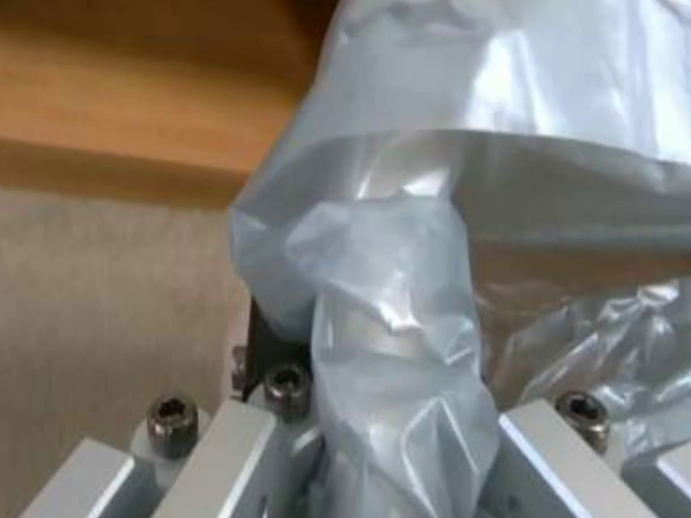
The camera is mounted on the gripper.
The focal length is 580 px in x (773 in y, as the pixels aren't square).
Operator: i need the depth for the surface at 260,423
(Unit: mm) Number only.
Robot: 89
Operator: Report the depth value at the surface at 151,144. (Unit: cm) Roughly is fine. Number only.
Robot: 45
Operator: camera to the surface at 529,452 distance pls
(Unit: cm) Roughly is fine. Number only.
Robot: 9
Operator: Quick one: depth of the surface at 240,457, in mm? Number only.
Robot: 83
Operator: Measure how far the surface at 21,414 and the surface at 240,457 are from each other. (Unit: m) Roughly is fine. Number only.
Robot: 0.39
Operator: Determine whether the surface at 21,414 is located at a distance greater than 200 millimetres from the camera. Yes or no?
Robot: Yes.
